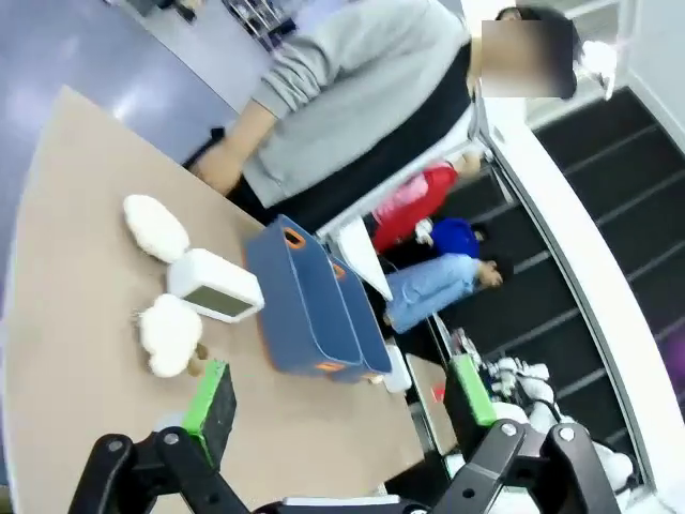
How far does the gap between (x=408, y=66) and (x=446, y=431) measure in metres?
2.102

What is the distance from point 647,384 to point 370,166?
13.824 ft

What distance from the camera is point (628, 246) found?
3.674 meters

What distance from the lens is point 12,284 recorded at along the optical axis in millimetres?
257

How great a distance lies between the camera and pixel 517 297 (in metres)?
4.435

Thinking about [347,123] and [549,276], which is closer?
[347,123]

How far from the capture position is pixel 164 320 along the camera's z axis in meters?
0.389

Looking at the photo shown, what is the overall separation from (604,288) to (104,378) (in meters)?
4.708

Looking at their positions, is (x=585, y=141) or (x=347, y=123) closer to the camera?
(x=347, y=123)

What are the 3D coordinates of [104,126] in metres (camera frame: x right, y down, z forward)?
(-0.341, -0.195, 0.460)

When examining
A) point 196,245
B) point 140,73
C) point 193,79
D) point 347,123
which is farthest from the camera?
point 193,79

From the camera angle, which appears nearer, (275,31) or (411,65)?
(411,65)

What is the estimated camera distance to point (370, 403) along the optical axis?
3.087 ft

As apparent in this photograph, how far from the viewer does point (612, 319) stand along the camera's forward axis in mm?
3576

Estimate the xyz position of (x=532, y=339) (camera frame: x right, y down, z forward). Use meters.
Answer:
(2.244, 0.910, 4.147)

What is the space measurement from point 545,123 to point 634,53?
1.757 meters

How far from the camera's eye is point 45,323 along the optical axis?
27.9 centimetres

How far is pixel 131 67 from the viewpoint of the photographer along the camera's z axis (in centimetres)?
199.5

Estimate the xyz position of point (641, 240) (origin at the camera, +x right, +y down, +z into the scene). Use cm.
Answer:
(352.0, -26.3, 360.0)

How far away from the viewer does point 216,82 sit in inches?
116.66

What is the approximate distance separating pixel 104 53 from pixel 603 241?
508.9 centimetres

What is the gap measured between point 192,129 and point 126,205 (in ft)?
7.598

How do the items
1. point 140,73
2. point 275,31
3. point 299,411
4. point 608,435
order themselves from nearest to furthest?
point 299,411 → point 140,73 → point 608,435 → point 275,31
